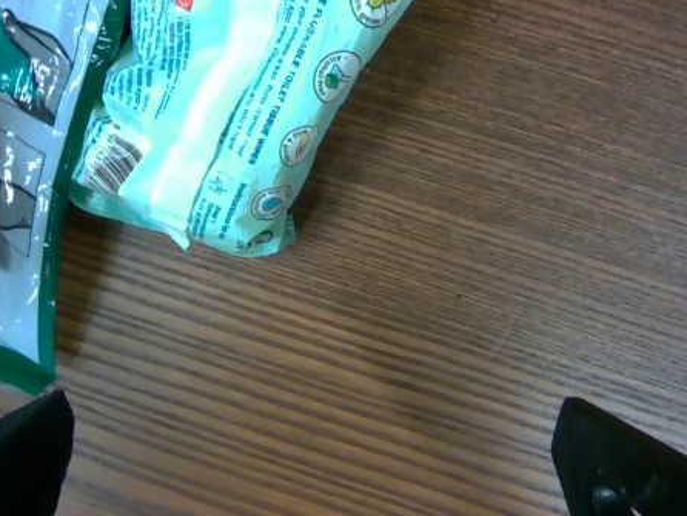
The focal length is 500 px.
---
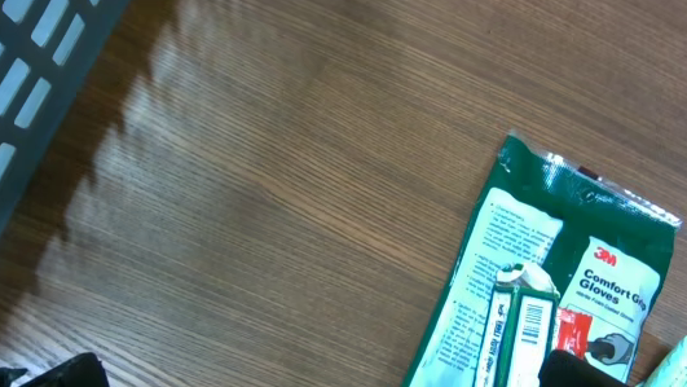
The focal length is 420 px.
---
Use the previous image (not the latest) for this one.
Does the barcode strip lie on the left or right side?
Left
